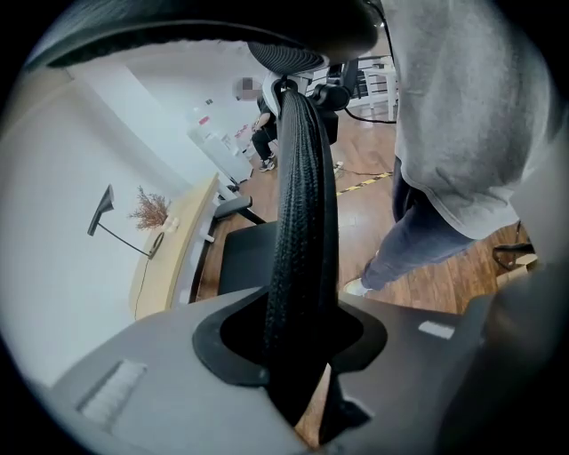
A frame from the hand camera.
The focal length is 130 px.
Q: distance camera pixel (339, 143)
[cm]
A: Approximately 153.6 centimeters
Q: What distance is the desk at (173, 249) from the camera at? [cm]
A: Approximately 53.0 centimeters
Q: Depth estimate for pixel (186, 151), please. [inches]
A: Approximately 48.2 inches
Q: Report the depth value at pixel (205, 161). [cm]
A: Approximately 147.7 centimeters
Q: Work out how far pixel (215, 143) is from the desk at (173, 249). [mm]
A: Approximately 1589 millimeters
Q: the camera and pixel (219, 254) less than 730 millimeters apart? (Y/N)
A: N
